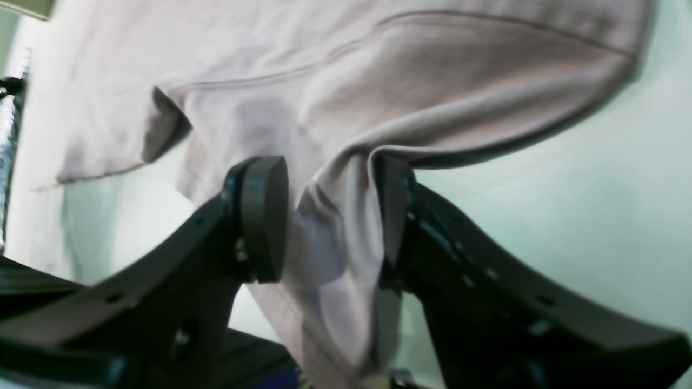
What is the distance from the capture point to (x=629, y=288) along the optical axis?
0.080 meters

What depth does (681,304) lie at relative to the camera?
0.073m

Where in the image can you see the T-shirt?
[335,242]

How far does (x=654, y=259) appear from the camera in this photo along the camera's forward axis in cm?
7.7

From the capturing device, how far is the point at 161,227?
23.3 cm
